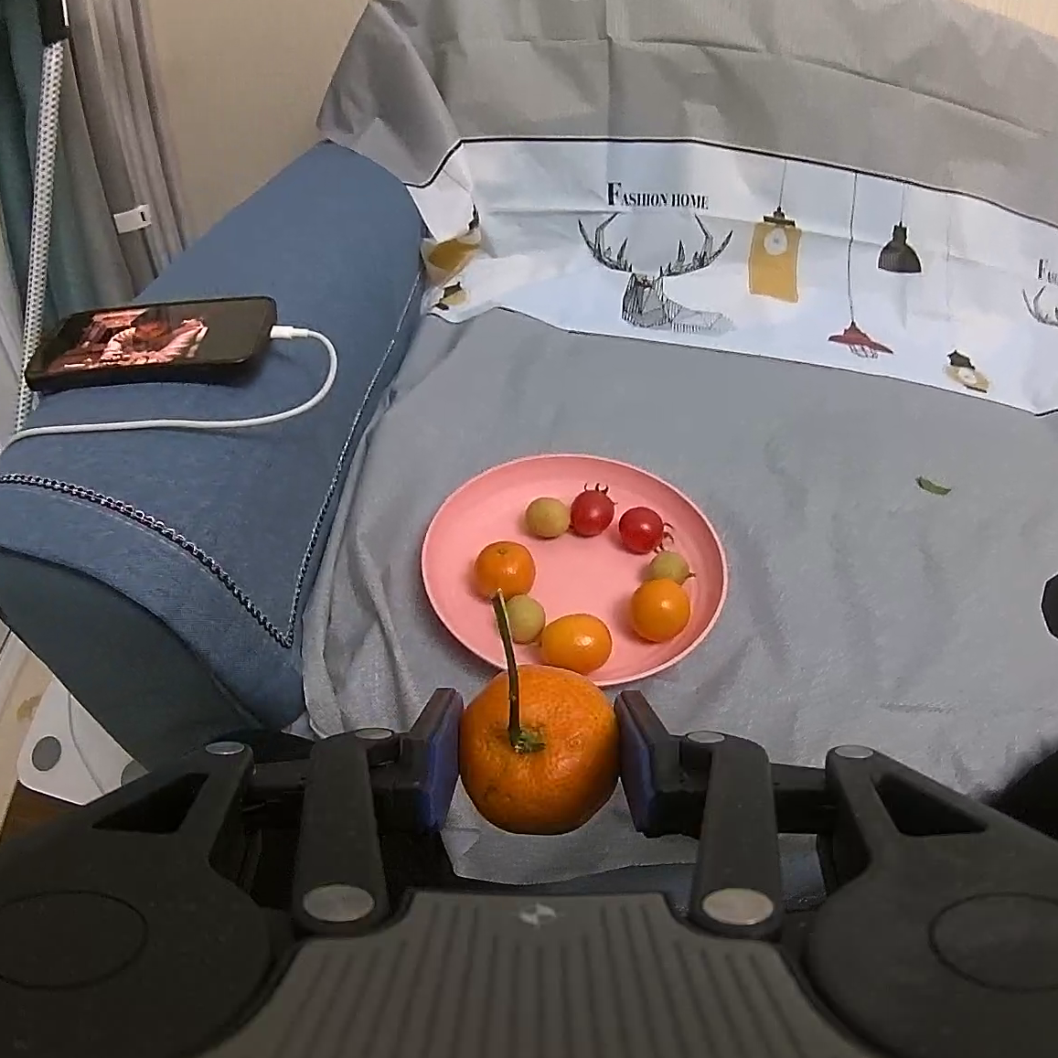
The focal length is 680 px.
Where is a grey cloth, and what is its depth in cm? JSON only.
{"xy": [882, 616], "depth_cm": 44.6}
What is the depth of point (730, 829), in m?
0.07
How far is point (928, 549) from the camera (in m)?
0.49
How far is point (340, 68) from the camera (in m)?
0.65
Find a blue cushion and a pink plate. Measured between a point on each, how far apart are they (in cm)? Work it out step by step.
Blue cushion: pixel (207, 529), depth ≈ 31.3 cm
Pink plate: pixel (593, 575), depth ≈ 46.2 cm
Gap in the image plane ≈ 20.5 cm
Depth gap = 46.2 − 31.3 = 14.9 cm
Total distance = √(gap in the image plane² + depth gap²) = √(20.5² + 14.9²) = 25.3 cm
